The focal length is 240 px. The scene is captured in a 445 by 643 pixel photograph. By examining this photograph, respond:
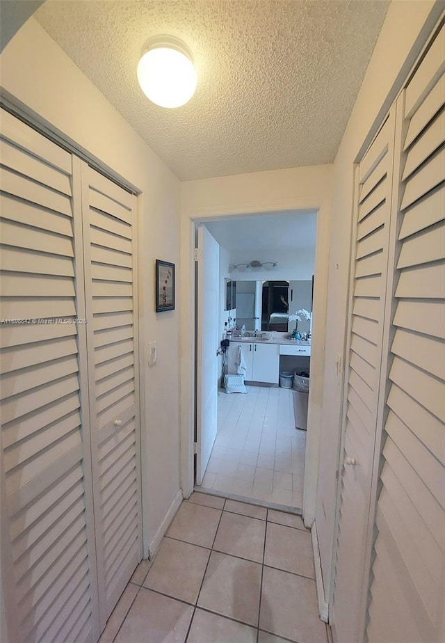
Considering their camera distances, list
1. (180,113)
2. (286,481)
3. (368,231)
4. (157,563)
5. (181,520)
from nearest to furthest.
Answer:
1. (368,231)
2. (180,113)
3. (157,563)
4. (181,520)
5. (286,481)

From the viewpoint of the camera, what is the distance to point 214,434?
2.50 metres

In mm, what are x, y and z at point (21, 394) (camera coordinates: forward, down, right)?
(708, 214, -592)

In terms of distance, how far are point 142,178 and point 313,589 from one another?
2.32 meters

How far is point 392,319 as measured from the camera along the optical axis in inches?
25.0

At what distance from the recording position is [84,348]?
0.92m

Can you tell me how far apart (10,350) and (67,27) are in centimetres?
95

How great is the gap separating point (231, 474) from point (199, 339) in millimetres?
1224

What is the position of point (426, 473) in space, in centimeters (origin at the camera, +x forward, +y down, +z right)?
(48, 30, 41)

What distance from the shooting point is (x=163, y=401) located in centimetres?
152

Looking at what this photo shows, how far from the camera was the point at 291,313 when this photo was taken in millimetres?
4371

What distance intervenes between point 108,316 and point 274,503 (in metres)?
1.81

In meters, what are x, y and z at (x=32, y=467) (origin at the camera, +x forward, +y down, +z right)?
(0.74, 0.45, -0.59)

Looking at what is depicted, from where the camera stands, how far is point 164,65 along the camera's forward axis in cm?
72

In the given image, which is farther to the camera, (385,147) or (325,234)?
(325,234)

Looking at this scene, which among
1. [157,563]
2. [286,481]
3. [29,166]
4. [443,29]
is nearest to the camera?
[443,29]

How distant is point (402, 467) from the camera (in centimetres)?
57

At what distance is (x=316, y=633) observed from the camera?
1106 mm

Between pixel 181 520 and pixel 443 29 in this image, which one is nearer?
pixel 443 29

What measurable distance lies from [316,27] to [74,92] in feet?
2.60

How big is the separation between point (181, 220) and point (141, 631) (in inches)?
86.3

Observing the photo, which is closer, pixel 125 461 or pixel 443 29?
pixel 443 29

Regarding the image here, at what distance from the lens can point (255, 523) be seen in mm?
1649
